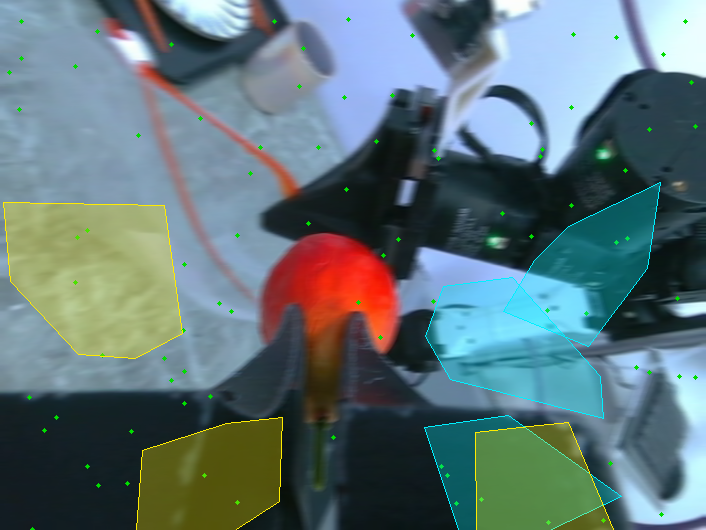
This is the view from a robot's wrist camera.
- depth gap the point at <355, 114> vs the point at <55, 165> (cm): 42.6
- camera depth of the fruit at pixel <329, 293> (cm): 13.5
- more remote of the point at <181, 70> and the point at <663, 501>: point at <663, 501>
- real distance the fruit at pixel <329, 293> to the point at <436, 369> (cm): 50.1
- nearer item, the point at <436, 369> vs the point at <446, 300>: point at <436, 369>
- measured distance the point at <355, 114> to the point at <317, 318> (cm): 75.6
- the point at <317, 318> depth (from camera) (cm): 12.8
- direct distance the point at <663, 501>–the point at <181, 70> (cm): 96.2
